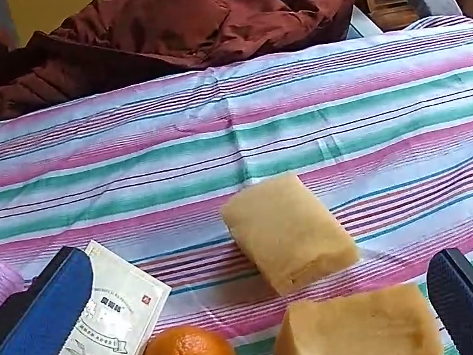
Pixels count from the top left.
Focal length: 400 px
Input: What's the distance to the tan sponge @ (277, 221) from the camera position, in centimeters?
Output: 23.2
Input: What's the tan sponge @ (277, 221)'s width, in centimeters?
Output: 7.2
